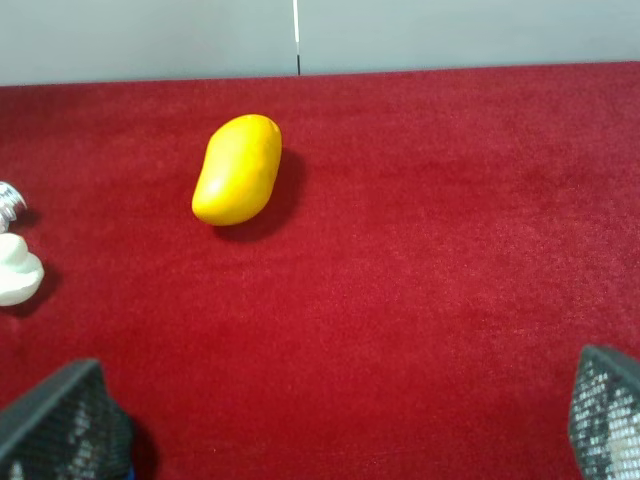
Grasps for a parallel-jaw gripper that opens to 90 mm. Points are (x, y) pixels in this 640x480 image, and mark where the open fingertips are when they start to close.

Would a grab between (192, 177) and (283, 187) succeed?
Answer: Yes

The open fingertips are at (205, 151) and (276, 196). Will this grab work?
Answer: Yes

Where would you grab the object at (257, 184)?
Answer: [[196, 171], [285, 177]]

